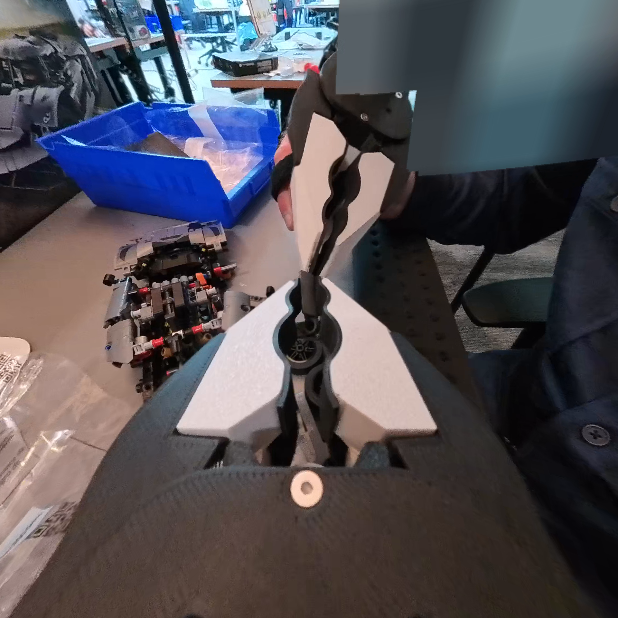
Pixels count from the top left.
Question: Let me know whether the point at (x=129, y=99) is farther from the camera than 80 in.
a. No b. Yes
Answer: b

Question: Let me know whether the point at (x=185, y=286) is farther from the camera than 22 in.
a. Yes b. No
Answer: b

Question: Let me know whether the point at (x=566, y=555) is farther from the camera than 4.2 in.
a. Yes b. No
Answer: a

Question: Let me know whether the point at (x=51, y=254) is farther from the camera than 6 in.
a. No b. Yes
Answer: b

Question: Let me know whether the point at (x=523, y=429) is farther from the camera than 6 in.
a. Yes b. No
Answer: a

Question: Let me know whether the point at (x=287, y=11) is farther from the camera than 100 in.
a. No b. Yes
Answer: b

